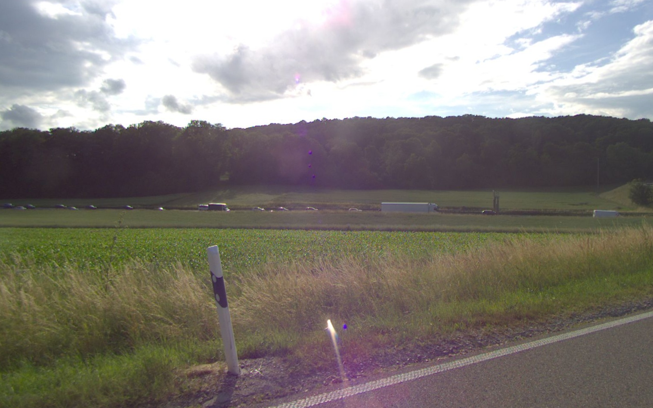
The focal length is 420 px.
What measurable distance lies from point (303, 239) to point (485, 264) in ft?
71.9

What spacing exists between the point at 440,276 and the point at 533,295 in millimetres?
1818

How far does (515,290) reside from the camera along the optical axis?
22.3ft

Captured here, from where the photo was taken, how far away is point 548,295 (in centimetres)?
649

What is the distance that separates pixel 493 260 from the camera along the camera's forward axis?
8459mm

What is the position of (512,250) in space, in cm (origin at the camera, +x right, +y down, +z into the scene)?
(355, 85, 816)

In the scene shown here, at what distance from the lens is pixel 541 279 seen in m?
8.10

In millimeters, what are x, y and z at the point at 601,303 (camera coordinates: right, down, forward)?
(4072, 1412, 6389)

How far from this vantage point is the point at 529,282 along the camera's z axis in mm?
7650

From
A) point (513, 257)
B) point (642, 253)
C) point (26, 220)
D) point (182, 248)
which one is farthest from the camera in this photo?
point (26, 220)

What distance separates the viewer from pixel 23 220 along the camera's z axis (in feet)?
228

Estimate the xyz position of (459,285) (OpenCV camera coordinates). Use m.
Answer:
(2.34, 1.39, 7.57)

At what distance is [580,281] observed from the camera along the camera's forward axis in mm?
7915

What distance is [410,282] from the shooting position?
284 inches

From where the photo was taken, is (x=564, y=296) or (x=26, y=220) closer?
(x=564, y=296)

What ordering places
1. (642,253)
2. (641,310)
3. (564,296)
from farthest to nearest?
(642,253), (564,296), (641,310)

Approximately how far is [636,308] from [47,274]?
1226 centimetres

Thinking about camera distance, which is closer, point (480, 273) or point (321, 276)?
point (321, 276)

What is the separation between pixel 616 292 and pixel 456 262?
249 cm

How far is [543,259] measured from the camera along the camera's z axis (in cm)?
879

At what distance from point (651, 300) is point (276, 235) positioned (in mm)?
29594

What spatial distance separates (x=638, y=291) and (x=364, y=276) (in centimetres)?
458

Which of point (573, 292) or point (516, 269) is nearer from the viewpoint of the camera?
point (573, 292)
